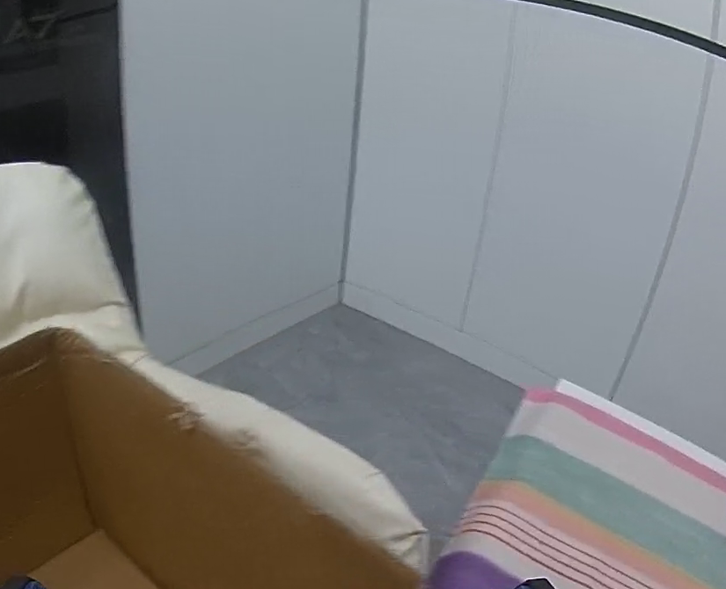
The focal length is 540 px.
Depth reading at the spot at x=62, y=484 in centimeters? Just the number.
37
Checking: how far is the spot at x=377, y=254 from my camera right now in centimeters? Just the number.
166
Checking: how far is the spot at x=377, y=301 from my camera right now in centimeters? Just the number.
171
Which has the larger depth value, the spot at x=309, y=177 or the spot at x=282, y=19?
spot at x=309, y=177
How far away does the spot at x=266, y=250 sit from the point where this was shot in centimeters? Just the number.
142
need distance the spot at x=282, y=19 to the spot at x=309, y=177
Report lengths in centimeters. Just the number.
45
